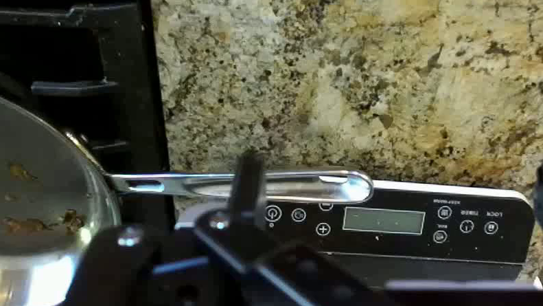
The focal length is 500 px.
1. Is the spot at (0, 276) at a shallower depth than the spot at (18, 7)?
no
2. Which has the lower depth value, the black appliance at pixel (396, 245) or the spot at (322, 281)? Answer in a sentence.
In this photo, of the black appliance at pixel (396, 245) and the spot at (322, 281), the one closer to the camera is the spot at (322, 281).
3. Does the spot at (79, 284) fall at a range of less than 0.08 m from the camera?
no
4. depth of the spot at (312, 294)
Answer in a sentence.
The z-distance from the camera to the spot at (312, 294) is 0.086 m.
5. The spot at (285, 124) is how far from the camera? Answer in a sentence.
Looking through the camera, the spot at (285, 124) is about 0.458 m away.
